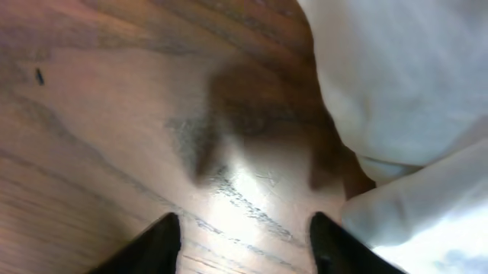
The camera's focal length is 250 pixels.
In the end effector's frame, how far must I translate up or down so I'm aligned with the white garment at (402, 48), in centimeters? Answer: Up: 6.3 centimeters
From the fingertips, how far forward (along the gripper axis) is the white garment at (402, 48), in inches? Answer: 0.8 inches
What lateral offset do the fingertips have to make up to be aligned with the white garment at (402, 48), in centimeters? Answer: Right: 5.6 centimeters
